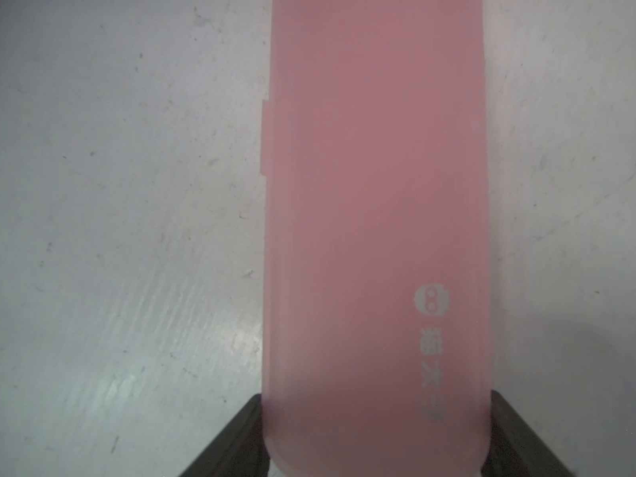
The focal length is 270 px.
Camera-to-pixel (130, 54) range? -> approximately 13.0 cm
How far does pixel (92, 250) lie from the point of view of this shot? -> approximately 12.4 cm
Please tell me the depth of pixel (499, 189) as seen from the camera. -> approximately 9.7 cm
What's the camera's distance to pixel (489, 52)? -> approximately 10.3 cm
